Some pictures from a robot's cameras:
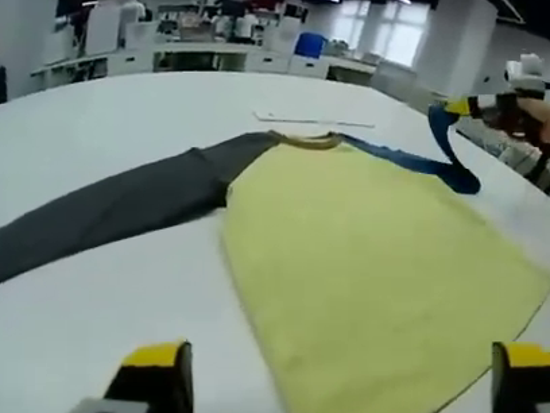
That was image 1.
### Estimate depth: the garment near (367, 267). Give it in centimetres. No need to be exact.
24

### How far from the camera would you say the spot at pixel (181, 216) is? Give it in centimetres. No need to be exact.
28

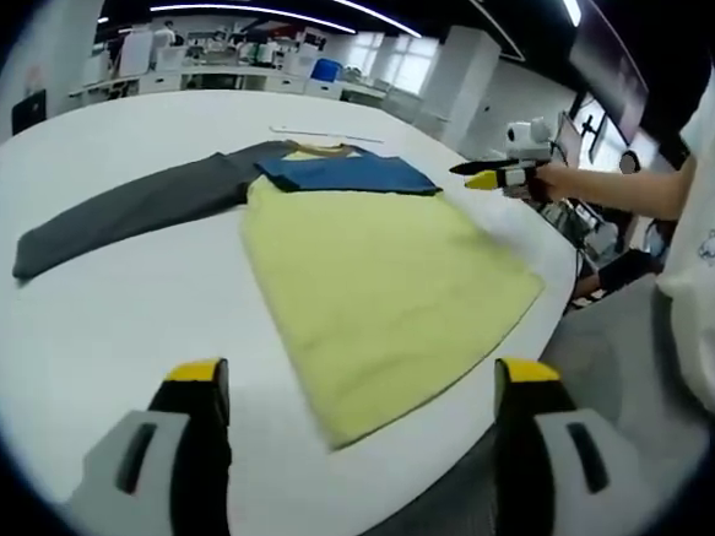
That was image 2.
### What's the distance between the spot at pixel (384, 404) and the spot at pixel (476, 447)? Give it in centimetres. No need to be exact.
8

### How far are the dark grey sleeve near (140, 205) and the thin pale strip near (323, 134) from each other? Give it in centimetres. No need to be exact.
44

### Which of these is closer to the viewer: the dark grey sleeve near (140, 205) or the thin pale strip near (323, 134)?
dark grey sleeve

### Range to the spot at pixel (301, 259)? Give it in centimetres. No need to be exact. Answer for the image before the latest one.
24

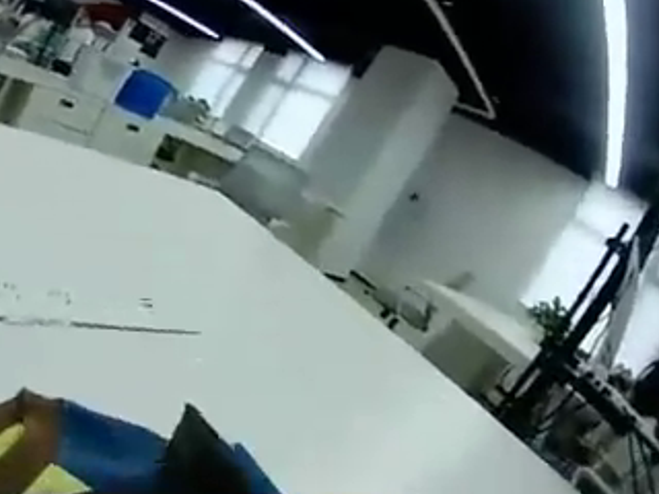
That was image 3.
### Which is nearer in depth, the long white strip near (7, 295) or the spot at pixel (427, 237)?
long white strip near (7, 295)

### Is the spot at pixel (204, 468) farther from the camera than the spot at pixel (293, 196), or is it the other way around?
spot at pixel (293, 196)

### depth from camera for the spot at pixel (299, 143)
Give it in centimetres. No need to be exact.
560

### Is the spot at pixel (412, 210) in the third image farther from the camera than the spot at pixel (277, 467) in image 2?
yes

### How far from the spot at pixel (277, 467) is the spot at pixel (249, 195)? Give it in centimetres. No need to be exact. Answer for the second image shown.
26

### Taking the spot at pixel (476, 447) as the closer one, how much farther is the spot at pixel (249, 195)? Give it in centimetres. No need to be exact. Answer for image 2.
12

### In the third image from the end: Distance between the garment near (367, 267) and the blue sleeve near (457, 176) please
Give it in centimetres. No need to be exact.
37

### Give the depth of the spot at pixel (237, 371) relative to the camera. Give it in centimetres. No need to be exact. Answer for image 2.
14

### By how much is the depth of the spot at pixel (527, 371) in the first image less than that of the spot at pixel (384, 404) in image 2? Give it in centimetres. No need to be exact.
10

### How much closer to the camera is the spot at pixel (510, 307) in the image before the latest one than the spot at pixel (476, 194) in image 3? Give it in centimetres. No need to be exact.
473

